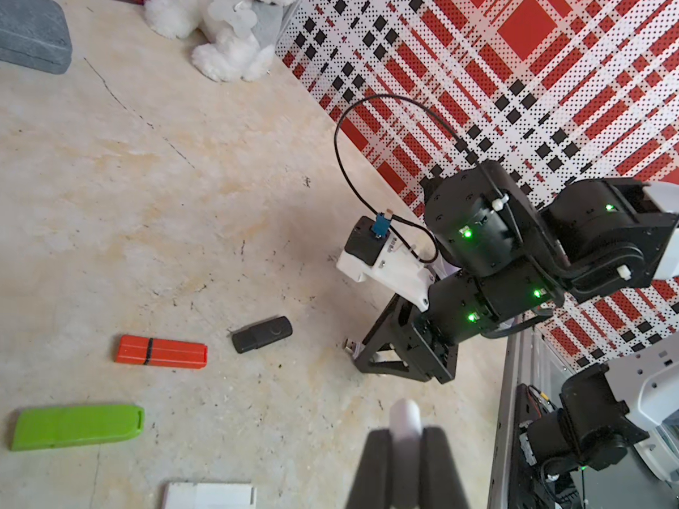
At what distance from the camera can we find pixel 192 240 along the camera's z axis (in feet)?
1.235

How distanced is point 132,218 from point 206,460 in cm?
19.3

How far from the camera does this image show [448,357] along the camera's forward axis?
34.2cm

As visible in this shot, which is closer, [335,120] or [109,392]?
[109,392]

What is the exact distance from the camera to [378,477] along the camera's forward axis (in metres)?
0.078

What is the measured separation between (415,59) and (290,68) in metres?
0.273

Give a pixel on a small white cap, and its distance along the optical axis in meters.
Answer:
(406, 419), 0.101 meters

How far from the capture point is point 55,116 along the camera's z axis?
1.207ft

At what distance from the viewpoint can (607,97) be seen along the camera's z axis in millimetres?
555

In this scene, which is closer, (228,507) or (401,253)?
(228,507)

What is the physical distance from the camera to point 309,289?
1.409ft

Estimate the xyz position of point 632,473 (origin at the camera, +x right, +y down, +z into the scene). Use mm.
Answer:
(535, 375, 635)

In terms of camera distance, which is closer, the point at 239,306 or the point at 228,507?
the point at 228,507

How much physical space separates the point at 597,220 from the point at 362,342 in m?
0.255

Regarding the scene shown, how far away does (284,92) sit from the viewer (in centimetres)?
65.0

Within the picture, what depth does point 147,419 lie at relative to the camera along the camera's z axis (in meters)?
0.280

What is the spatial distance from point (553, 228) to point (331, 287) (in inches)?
9.85

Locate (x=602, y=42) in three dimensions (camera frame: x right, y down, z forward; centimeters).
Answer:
(42.0, -31.9, 53.5)
